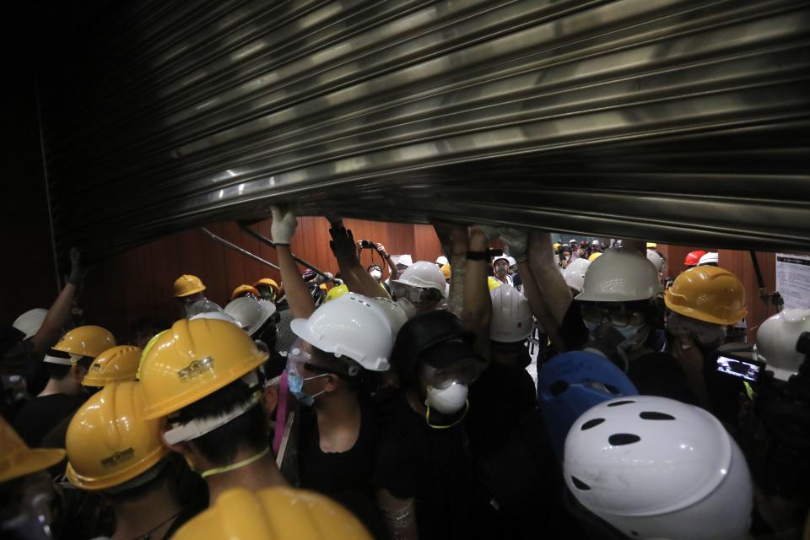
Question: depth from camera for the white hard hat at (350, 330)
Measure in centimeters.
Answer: about 119.2cm

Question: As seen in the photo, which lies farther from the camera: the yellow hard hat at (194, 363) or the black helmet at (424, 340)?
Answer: the black helmet

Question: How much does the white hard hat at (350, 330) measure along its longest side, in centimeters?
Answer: about 26.5cm

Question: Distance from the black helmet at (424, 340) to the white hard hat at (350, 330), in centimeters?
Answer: about 19.1cm

